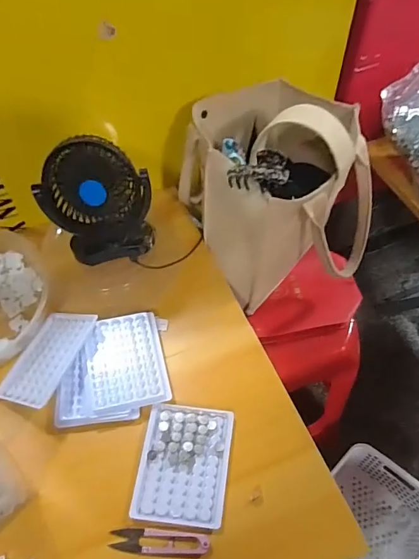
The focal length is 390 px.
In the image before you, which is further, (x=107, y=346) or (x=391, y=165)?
(x=391, y=165)

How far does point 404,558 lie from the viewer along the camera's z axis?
65.6 centimetres

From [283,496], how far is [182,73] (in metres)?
0.704

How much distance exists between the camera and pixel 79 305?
0.607 meters

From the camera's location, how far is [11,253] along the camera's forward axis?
23.31 inches

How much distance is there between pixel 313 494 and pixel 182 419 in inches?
6.62

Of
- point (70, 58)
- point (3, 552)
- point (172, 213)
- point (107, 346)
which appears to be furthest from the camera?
point (70, 58)

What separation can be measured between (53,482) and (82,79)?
2.073ft

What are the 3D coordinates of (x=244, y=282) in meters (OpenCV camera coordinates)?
(0.050, 0.013, 0.565)

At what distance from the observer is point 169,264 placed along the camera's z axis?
580 millimetres

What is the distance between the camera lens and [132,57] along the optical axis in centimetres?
75.1

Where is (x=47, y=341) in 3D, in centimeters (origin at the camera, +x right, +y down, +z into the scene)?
(-20.3, 8.5, 49.8)

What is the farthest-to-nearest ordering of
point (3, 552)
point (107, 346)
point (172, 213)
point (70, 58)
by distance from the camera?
point (70, 58)
point (172, 213)
point (107, 346)
point (3, 552)

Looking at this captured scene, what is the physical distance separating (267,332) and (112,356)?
226 mm

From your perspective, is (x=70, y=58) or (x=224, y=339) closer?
(x=224, y=339)

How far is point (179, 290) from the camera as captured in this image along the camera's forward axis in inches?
22.00

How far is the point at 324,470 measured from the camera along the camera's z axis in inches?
15.22

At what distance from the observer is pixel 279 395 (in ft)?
1.463

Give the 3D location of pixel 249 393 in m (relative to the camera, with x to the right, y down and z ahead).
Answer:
(0.049, 0.142, 0.455)

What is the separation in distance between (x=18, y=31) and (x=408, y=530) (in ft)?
3.555

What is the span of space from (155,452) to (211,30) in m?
0.663

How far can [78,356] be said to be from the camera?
476 mm

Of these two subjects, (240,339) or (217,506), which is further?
(240,339)
